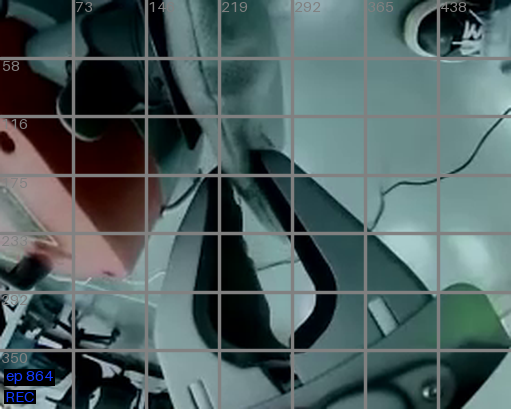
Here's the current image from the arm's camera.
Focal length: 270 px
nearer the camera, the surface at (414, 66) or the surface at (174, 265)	the surface at (174, 265)
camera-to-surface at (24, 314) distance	63.9 inches
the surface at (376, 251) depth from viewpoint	3.5 inches
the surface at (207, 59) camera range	3.6 inches
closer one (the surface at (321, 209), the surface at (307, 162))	the surface at (321, 209)
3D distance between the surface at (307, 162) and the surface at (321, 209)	22.6 inches
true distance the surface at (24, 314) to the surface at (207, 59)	93.8 inches
